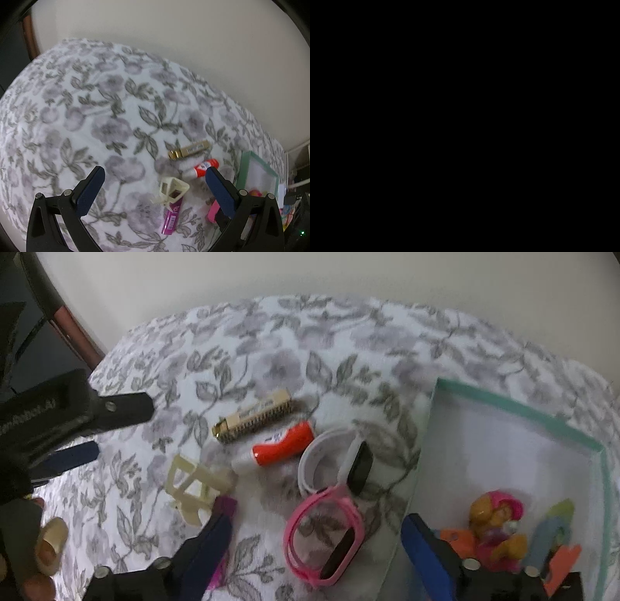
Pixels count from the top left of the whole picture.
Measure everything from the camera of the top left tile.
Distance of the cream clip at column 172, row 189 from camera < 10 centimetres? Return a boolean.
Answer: false
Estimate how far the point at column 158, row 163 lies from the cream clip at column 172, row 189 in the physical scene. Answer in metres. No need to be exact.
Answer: ~0.06 metres
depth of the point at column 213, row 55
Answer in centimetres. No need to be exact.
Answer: ~27 centimetres
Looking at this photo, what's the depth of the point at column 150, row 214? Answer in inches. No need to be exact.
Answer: ~6 inches
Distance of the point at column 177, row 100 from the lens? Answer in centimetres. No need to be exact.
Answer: ~26 centimetres
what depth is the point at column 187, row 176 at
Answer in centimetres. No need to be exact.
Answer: ~19 centimetres
